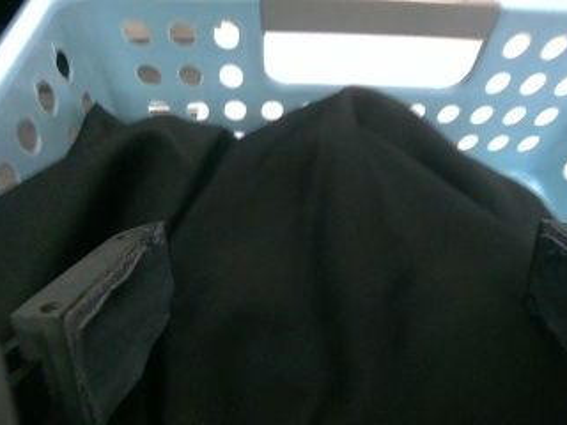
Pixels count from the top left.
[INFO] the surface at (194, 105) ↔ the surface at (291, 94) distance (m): 0.038
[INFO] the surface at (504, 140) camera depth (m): 0.168
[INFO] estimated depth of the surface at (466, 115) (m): 0.157
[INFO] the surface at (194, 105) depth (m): 0.152
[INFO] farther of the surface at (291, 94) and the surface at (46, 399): surface at (291, 94)
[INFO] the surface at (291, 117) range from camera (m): 0.150
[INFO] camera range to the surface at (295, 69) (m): 0.143
